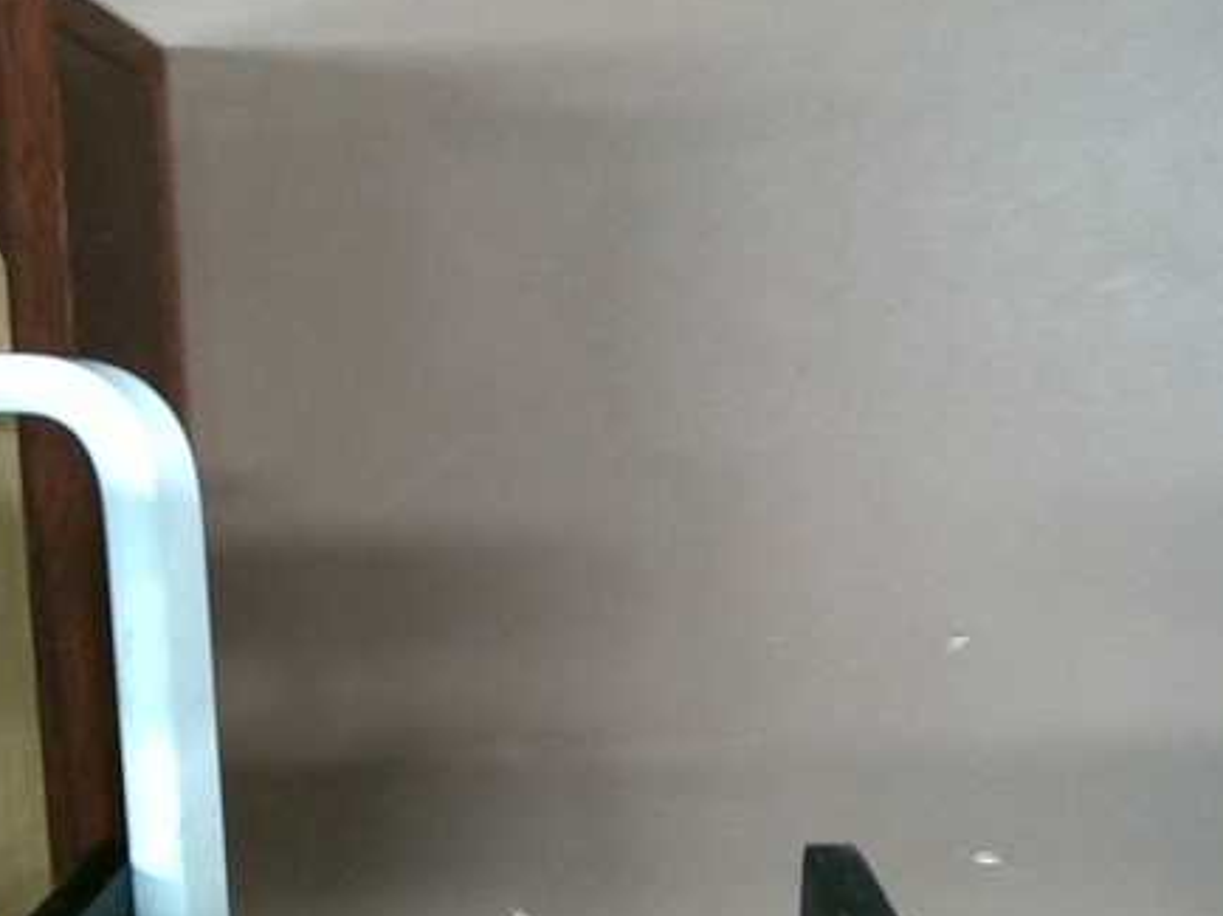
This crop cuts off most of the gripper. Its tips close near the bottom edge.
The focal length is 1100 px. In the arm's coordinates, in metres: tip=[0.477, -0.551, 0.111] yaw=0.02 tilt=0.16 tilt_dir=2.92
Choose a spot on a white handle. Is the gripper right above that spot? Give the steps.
White handle: pixel (136, 443)
Where the gripper would land: (581, 705)
Error right in the picture ≈ -0.036 m
Error up in the picture ≈ 0.071 m
Picture right, in the arm's axes = (cos(yaw), sin(yaw)) = (cos(0.02), sin(0.02)) = (1.000, 0.020)
Picture up, in the arm's axes = (-sin(yaw), cos(yaw)) = (-0.020, 1.000)
Move = error right × picture right + error up × picture up = -0.036 × (1.000, 0.020) + 0.071 × (-0.020, 1.000) = (-0.037, 0.070) m
Target = tip + move = (0.477, -0.551) + (-0.037, 0.070) = (0.440, -0.481) m
Length of the move = √((-0.037)² + 0.070²) = 0.079 m
Lined up (within 0.02 m)? 0.079 ≥ 0.02, so no
